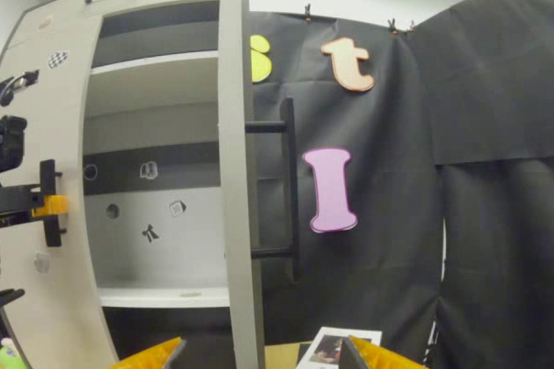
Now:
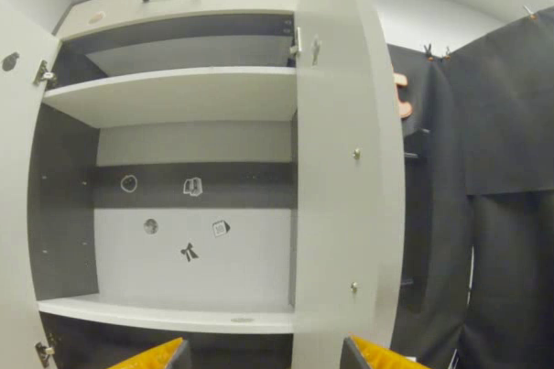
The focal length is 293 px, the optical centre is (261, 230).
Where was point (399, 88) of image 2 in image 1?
[360, 61]
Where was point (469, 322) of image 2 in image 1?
[444, 295]
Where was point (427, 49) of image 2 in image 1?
[390, 24]
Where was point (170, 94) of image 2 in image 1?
[114, 86]
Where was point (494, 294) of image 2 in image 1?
[467, 266]
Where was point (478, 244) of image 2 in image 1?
[449, 216]
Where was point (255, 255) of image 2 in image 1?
[210, 233]
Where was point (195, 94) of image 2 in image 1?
[137, 84]
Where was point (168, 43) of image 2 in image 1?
[114, 37]
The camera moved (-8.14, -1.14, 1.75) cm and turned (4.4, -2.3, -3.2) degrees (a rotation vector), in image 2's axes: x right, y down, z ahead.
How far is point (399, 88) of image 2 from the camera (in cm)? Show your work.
Same point in image 1: (360, 61)
Lens distortion: too large to triangulate
Depth by eye: about 91.4 cm
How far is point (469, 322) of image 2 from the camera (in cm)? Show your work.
Same point in image 1: (444, 295)
Lens distortion: too large to triangulate
Depth by eye: about 90.8 cm
